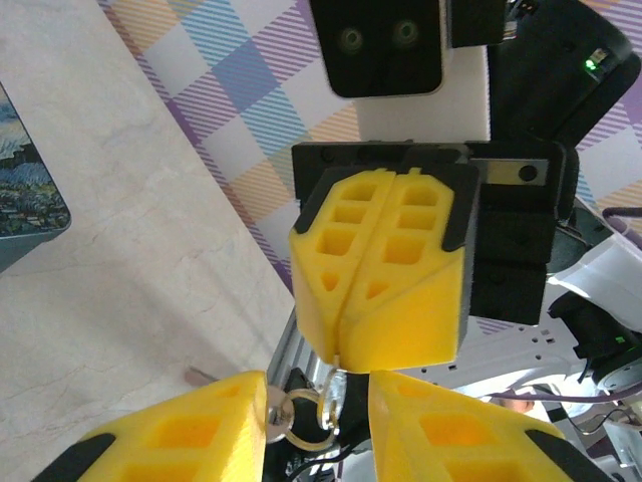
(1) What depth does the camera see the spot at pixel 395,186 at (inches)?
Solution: 4.8in
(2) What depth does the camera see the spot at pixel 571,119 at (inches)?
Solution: 7.5in
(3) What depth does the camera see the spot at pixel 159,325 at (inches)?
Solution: 15.1in
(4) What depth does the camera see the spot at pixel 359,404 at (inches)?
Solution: 16.2in
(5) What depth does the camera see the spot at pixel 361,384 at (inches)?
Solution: 16.5in
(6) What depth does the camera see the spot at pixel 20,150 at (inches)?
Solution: 9.8in
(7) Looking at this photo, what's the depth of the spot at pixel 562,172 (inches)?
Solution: 5.4in
